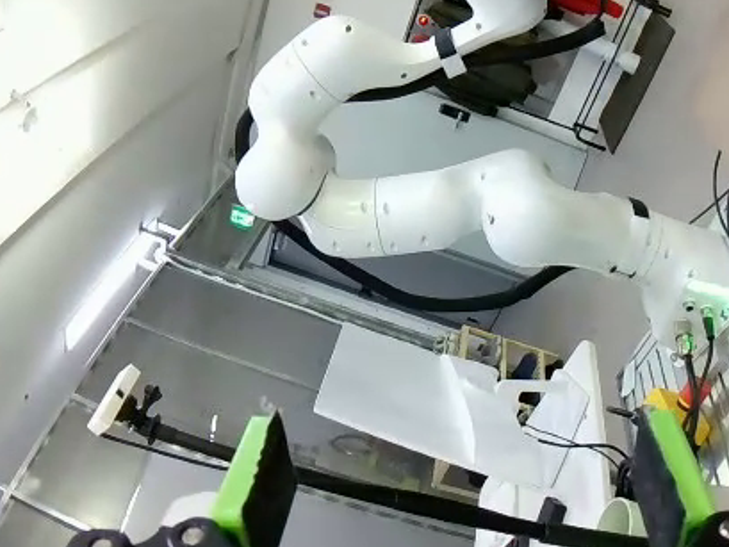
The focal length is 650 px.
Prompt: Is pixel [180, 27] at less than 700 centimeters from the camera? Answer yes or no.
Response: yes

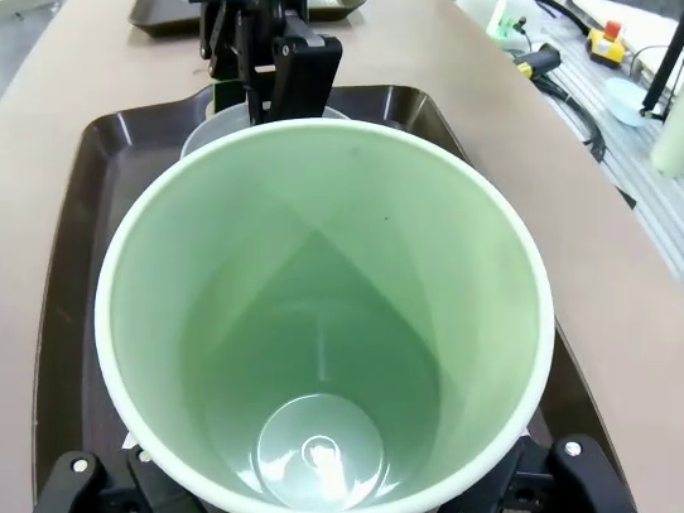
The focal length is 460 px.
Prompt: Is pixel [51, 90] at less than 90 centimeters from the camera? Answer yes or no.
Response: yes

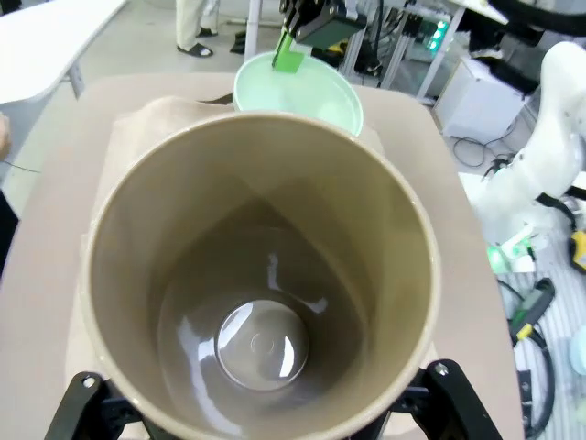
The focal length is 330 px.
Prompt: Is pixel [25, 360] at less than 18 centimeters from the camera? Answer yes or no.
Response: no

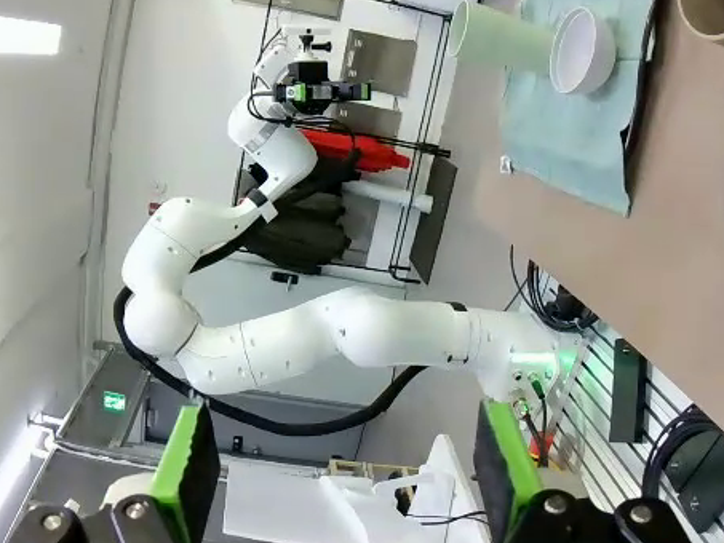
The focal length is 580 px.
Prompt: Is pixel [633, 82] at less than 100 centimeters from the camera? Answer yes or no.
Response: yes

